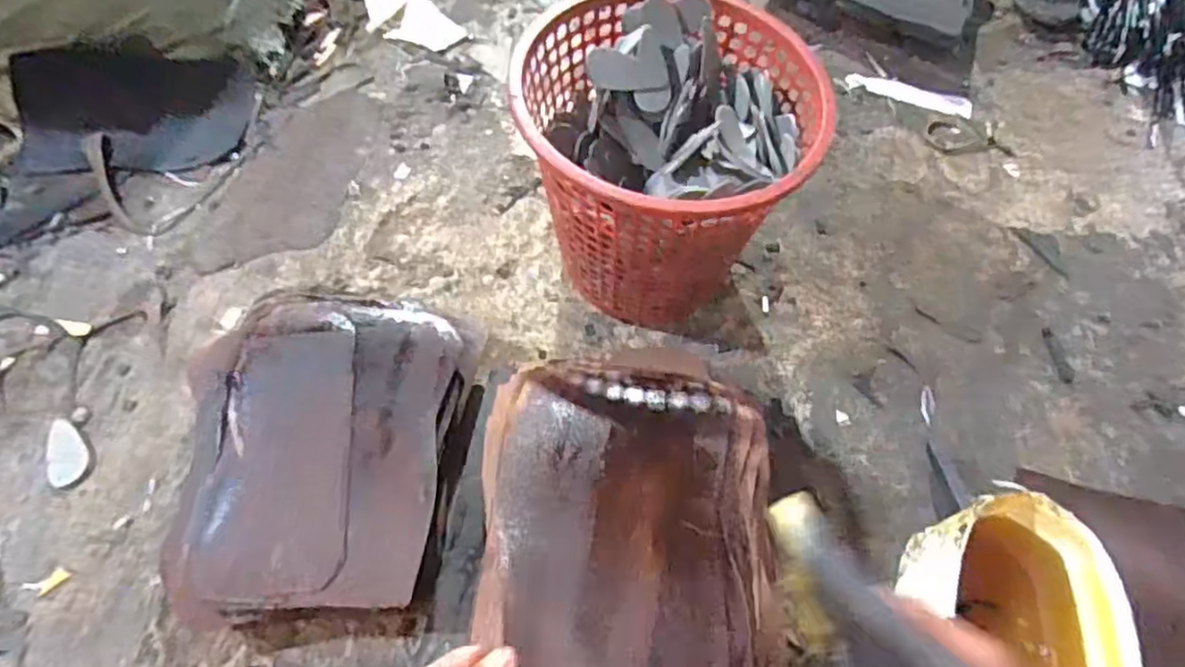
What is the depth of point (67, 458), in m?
0.647
